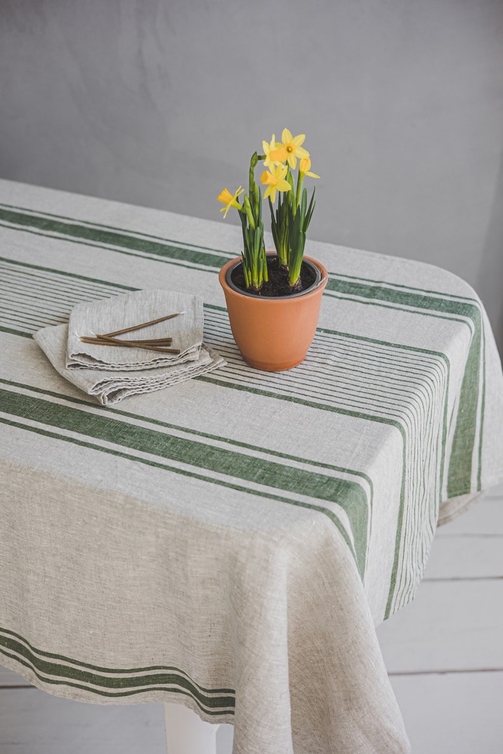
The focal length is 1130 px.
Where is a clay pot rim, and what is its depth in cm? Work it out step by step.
Pixel: (305, 292)
Endpoints: (220, 280), (327, 280)
Apparent span = 327 - 220 = 107 px
True span ≈ 13.1 cm
Depth = focal length · true span / apparent span = 1130 · 13.1 / 107 = 138.3 cm
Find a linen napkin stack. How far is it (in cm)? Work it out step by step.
Pixel: (128, 361)
Endpoints: (45, 354), (202, 335)
Apparent span = √((202 - 45)² + (354 - 335)²) = 158 px
True span ≈ 19.6 cm
Depth = focal length · true span / apparent span = 1130 · 19.6 / 158 = 140.2 cm
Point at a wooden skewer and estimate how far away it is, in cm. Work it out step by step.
Pixel: (129, 344)
Endpoints: (80, 339), (179, 351)
Apparent span = √((179 - 80)² + (351 - 339)²) = 100 px
True span ≈ 12.5 cm
Depth = focal length · true span / apparent span = 1130 · 12.5 / 100 = 141.2 cm
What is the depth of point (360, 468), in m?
1.249
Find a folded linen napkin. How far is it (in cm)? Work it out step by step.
Pixel: (125, 379)
Endpoints: (51, 363), (225, 363)
Apparent span = 225 - 51 = 174 px
True span ≈ 21.0 cm
Depth = focal length · true span / apparent span = 1130 · 21.0 / 174 = 136.4 cm
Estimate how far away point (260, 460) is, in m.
1.260
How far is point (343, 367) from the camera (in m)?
1.414
